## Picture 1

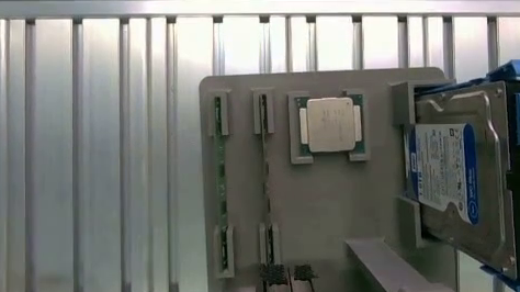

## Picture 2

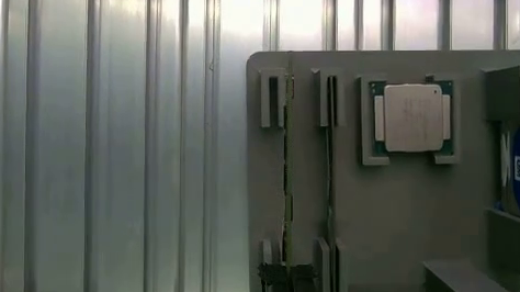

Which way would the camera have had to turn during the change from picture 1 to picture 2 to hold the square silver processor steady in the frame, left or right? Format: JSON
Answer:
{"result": "right"}
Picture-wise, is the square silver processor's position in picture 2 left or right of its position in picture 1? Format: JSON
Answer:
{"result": "right"}
